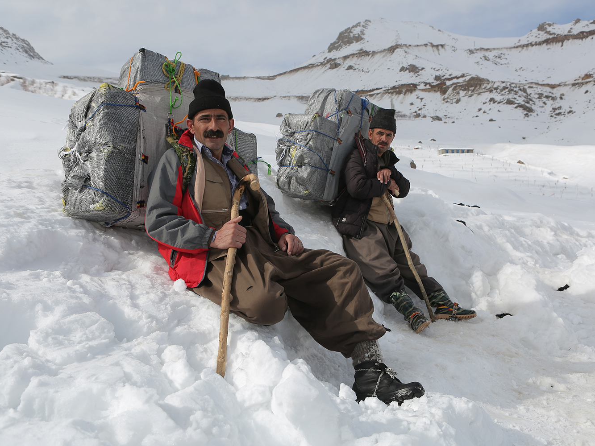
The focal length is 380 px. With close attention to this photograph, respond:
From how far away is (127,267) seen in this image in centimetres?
248

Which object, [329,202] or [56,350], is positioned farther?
[329,202]

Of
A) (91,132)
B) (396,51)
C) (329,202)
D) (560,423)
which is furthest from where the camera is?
(396,51)

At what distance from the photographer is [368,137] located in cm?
427

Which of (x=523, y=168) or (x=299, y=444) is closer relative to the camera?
(x=299, y=444)

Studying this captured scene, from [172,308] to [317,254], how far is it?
3.09ft

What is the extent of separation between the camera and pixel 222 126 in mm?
2639

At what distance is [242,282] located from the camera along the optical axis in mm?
2124

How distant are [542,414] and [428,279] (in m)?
1.55

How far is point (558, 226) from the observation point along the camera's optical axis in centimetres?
513

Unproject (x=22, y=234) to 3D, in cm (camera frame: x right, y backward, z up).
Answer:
(-159, -223, -7)

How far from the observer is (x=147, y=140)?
2.83 meters

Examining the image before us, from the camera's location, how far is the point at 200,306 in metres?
2.16

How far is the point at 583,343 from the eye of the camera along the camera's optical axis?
115 inches

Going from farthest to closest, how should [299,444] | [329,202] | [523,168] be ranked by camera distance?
[523,168] → [329,202] → [299,444]

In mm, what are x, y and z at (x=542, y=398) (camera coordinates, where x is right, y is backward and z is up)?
(1443, -2221, -1037)

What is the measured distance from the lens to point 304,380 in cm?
147

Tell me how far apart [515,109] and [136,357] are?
35365mm

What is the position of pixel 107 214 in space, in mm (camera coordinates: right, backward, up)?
(-1256, -2542, 58)

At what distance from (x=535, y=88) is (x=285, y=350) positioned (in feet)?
127

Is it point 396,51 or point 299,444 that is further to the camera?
point 396,51

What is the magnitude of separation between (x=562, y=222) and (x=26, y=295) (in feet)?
20.0

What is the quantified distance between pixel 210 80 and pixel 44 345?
192cm
